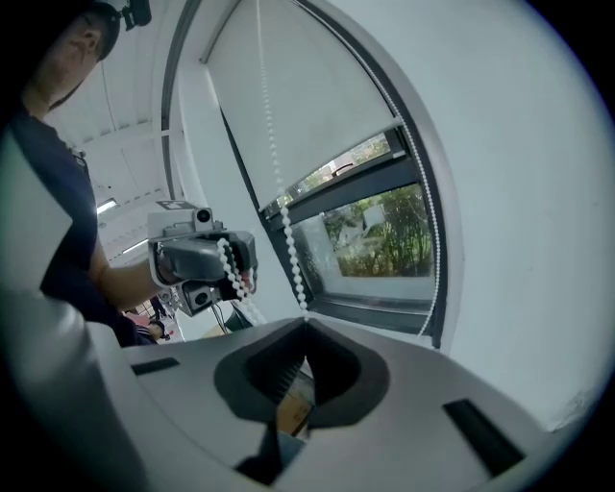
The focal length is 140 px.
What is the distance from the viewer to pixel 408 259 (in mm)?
612

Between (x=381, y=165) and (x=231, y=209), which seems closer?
(x=381, y=165)

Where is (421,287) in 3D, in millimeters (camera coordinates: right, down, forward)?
(553, 198, 600)

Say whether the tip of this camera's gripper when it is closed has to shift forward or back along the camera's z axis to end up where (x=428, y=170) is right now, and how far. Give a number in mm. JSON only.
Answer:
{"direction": "forward", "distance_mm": 141}

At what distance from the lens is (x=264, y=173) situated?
662 mm

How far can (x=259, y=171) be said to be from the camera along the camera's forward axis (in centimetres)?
67.7

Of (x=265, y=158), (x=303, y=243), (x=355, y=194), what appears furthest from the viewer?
(x=303, y=243)

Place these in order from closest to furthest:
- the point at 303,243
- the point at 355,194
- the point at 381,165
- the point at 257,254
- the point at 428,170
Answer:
the point at 428,170, the point at 381,165, the point at 355,194, the point at 257,254, the point at 303,243

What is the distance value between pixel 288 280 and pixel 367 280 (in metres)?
0.477

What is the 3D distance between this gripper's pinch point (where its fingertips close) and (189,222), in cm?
17.7

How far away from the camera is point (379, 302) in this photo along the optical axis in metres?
0.718

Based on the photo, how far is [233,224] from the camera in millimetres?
693

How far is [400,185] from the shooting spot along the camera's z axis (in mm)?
346

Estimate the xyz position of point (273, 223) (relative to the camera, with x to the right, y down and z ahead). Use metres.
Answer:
(-0.200, -0.135, 0.785)

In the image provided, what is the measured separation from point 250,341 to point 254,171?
0.832 meters

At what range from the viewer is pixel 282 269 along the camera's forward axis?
0.860 metres

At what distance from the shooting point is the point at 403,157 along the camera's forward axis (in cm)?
30.4

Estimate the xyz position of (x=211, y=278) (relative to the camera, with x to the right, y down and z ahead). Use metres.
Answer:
(-0.068, 0.021, 0.089)

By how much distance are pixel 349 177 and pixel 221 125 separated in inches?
33.74

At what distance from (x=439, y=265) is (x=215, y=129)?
3.941ft

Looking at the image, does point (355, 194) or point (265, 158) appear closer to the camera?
point (355, 194)

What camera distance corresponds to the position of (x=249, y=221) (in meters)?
0.749

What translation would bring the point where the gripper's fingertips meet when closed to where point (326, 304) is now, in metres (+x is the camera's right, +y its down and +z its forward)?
(0.117, 0.316, 0.801)

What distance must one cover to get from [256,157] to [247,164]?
3.92 inches

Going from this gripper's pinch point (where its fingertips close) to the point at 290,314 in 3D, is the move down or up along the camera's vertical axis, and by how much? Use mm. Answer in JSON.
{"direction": "down", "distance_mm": 372}

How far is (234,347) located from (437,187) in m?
0.418

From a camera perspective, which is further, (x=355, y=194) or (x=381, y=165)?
(x=355, y=194)
